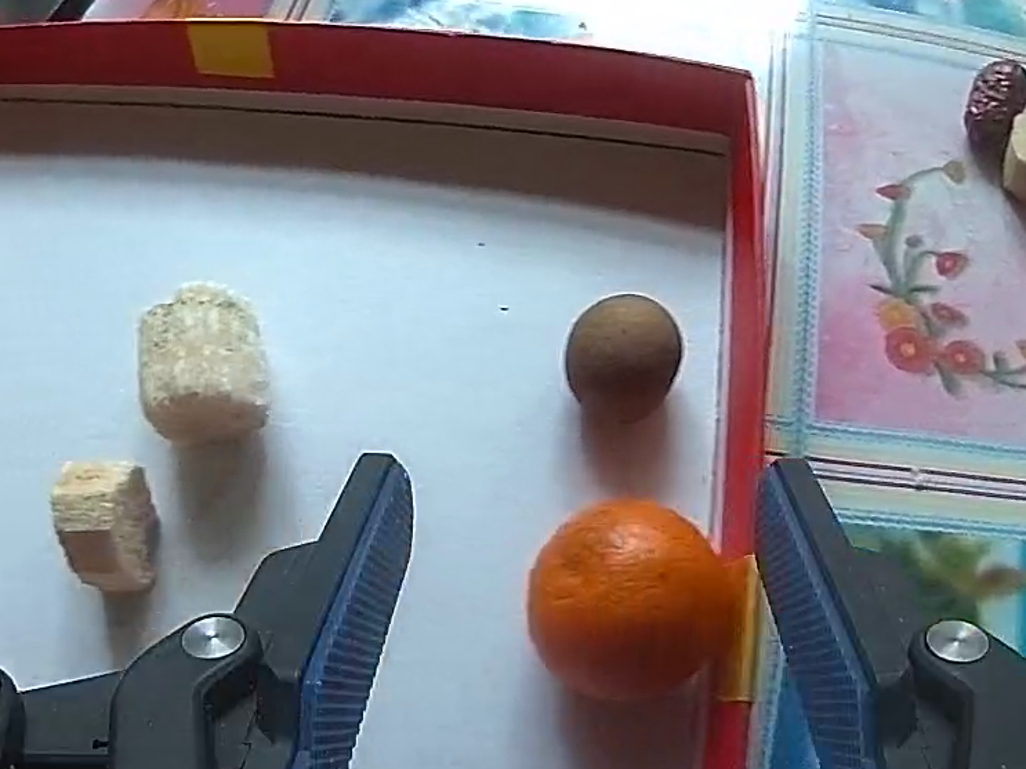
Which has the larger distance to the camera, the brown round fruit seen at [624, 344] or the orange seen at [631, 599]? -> the brown round fruit
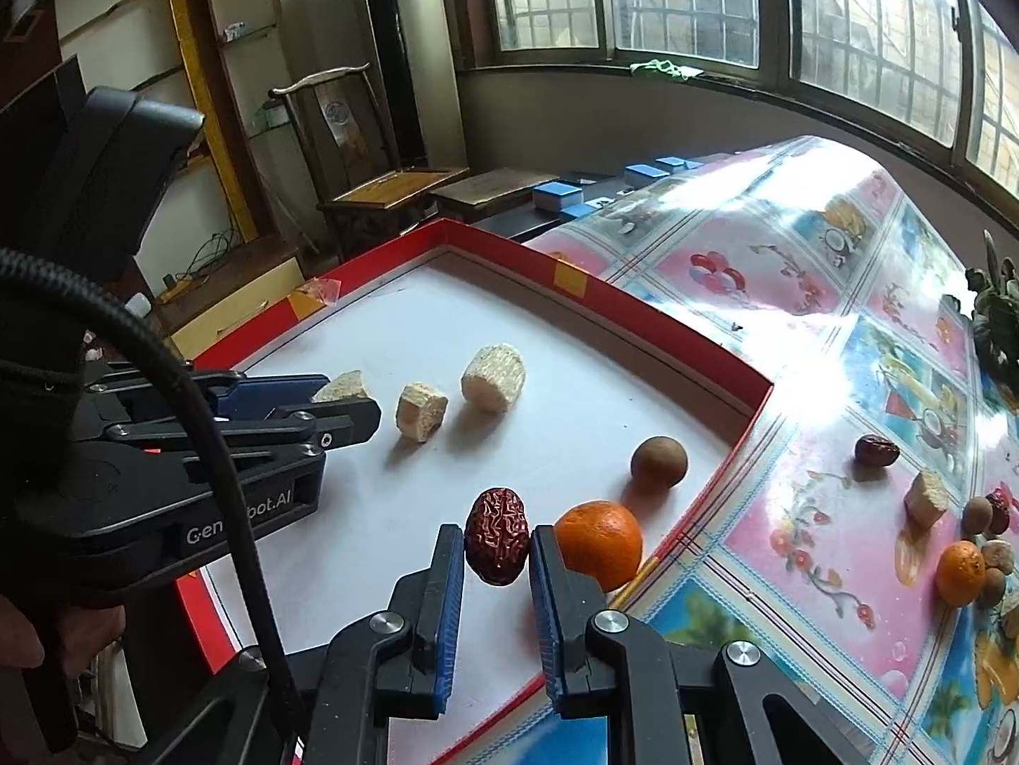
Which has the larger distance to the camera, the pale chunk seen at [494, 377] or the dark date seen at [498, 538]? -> the pale chunk
